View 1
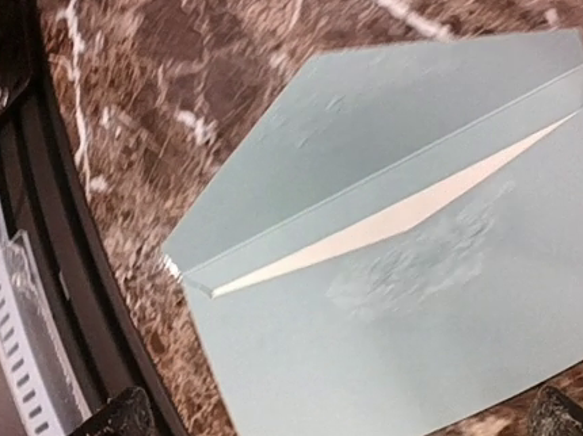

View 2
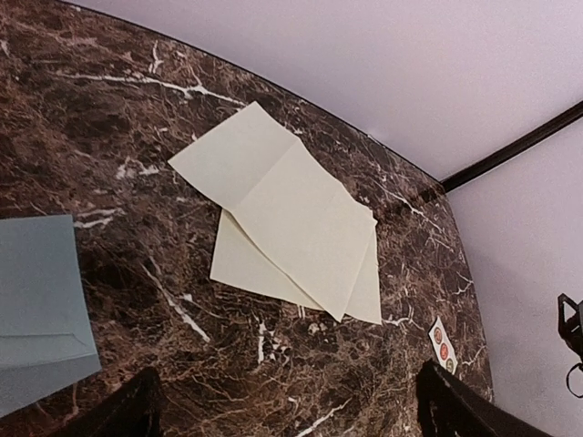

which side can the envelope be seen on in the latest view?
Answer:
Left.
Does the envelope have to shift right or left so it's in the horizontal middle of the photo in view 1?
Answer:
Left.
